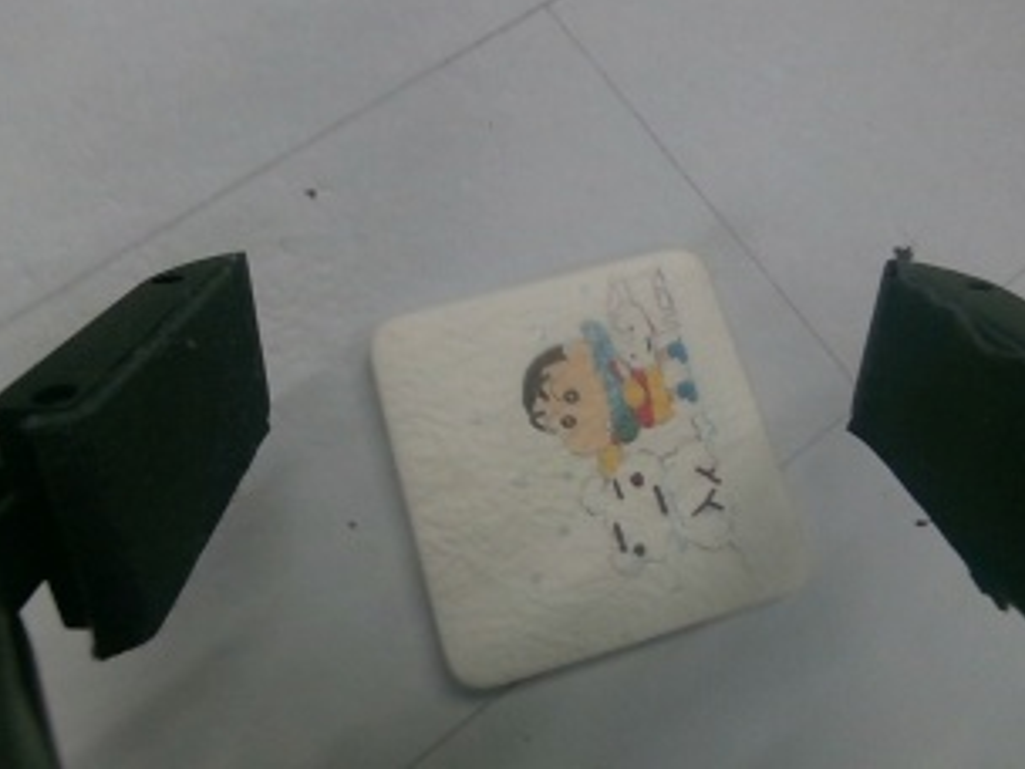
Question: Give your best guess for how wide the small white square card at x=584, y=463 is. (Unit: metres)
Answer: Roughly 0.059 m

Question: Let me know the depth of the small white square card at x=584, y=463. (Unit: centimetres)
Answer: Roughly 11.7 cm

